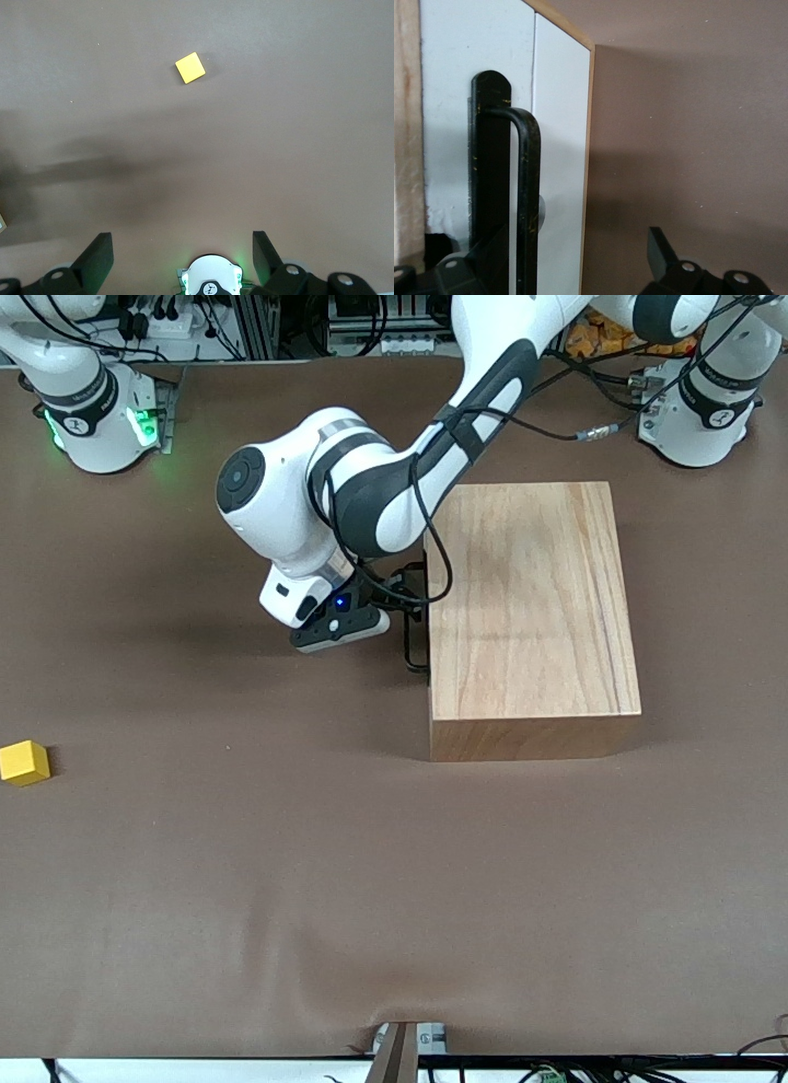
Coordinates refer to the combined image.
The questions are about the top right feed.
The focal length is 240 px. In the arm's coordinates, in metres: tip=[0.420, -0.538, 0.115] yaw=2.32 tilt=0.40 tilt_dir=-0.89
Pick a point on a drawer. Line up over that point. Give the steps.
Drawer: pixel (561, 154)
Going straight down, the gripper lands at: (627, 196)
Offset right in the picture ≈ -0.047 m
Offset up in the picture ≈ 0.054 m
Picture right, in the arm's axes = (cos(yaw), sin(yaw)) = (cos(2.32), sin(2.32)) = (-0.681, 0.732)
Picture up, in the arm's axes = (-sin(yaw), cos(yaw)) = (-0.732, -0.681)
Move = offset right × picture right + offset up × picture up = -0.047 × (-0.681, 0.732) + 0.054 × (-0.732, -0.681) = (-0.008, -0.071) m
New position = tip + move = (0.420, -0.538) + (-0.008, -0.071) = (0.412, -0.609) m
Distance to move = √((-0.008)² + (-0.071)²) = 0.071 m
Lined up before moving (within 0.02 m)? 0.071 ≥ 0.02, so no
